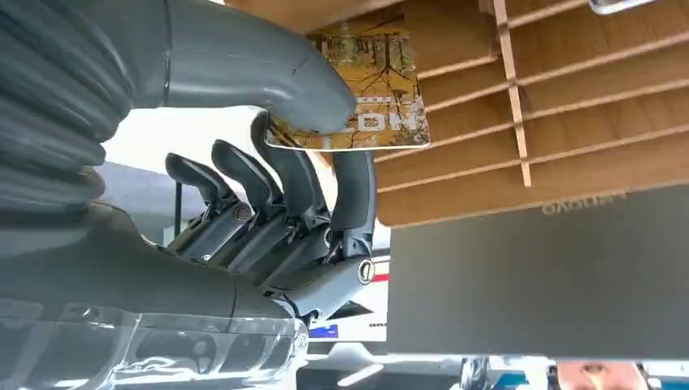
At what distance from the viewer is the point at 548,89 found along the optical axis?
16.3 cm

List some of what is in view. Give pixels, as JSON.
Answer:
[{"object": "card", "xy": [370, 90]}]
